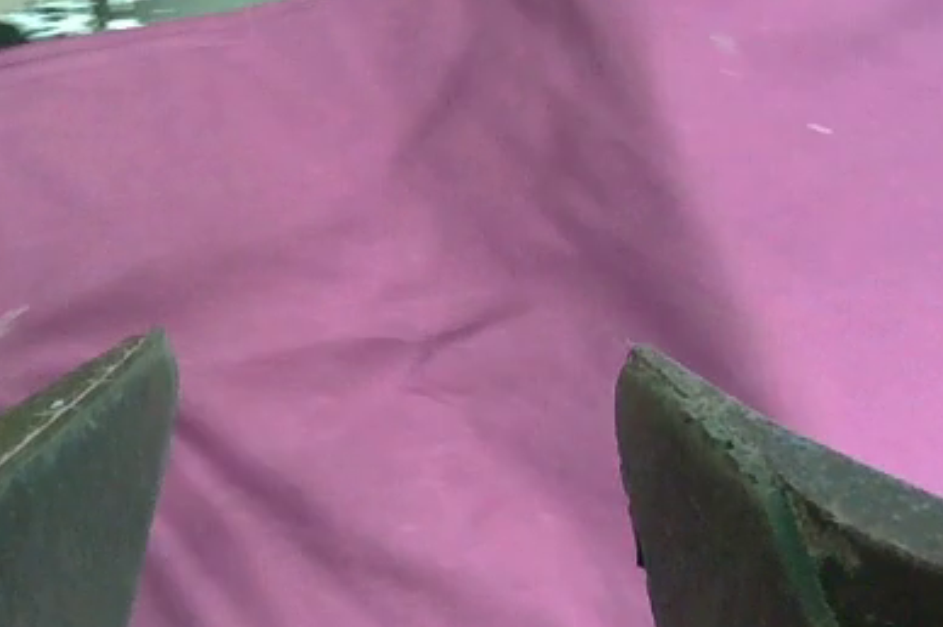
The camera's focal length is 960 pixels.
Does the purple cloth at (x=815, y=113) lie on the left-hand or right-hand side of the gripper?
Right

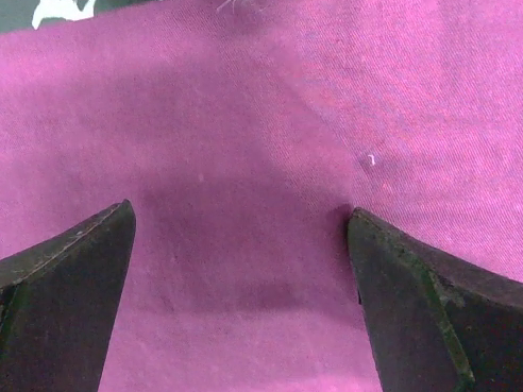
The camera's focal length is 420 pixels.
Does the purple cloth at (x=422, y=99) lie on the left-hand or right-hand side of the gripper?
Right

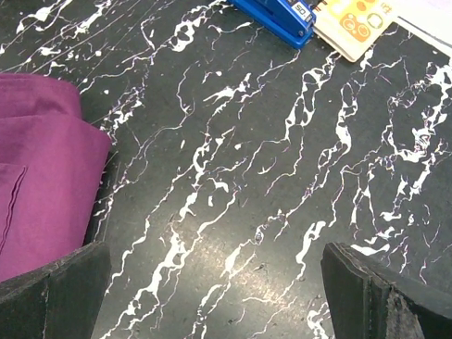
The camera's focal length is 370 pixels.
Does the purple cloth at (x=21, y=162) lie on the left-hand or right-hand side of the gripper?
Left

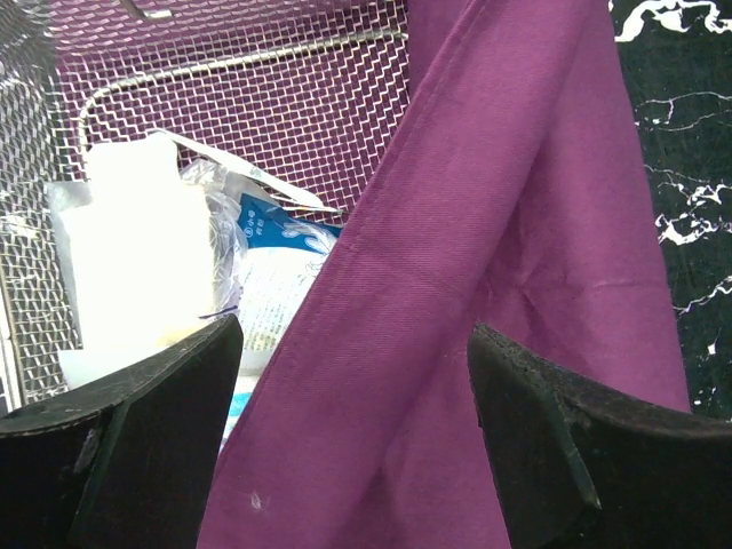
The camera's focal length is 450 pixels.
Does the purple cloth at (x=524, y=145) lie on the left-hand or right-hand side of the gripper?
Right

